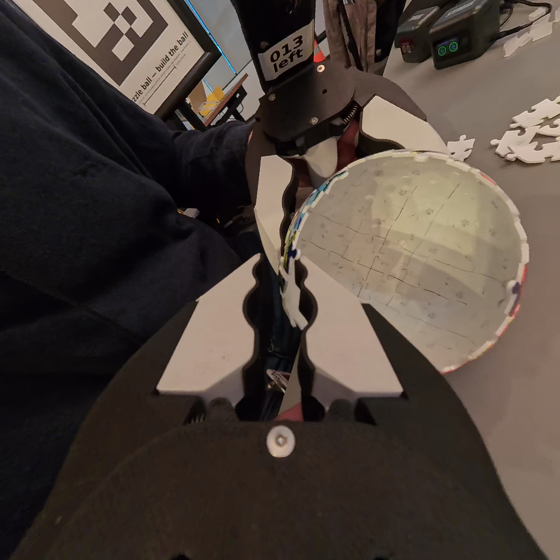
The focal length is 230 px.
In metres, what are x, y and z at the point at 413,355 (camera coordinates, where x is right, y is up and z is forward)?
(0.042, -0.024, 0.073)

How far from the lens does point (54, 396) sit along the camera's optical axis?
0.496 ft

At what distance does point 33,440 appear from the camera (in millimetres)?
138

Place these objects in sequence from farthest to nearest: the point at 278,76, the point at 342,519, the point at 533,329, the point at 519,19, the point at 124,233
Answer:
the point at 519,19 → the point at 124,233 → the point at 278,76 → the point at 533,329 → the point at 342,519

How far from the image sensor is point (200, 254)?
26.6 centimetres

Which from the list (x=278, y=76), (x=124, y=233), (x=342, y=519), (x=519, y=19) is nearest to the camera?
(x=342, y=519)

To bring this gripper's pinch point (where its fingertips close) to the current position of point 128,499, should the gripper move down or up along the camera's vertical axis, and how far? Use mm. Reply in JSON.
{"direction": "down", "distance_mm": 54}

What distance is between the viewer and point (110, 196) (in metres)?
0.192

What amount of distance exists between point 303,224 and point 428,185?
7.2 cm

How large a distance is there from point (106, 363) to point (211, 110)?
2939mm

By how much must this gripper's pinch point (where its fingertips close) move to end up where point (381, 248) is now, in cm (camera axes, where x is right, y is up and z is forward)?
(6.7, 0.6, 0.4)

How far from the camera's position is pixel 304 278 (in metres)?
0.111

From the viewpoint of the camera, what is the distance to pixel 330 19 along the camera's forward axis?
147.0 cm

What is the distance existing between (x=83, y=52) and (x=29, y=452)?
0.641 meters

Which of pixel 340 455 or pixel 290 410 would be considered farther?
pixel 290 410

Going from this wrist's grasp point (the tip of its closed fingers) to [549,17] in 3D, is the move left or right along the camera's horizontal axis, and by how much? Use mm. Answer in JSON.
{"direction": "right", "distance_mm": 340}

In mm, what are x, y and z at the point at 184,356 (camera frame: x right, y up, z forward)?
(-29, -24, 72)

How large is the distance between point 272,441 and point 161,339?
0.049 m

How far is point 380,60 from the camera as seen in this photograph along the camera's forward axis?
1.620 metres

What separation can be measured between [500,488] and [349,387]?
33 mm

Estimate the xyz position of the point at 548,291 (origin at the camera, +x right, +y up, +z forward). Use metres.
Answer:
(0.170, -0.007, 0.149)

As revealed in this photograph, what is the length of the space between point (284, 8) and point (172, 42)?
0.516 m

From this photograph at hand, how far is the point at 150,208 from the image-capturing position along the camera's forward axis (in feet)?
0.732

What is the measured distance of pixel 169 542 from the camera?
3.7 centimetres

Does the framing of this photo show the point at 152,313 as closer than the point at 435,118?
Yes

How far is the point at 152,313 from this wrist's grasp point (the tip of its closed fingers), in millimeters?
127

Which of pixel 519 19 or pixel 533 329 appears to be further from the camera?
pixel 519 19
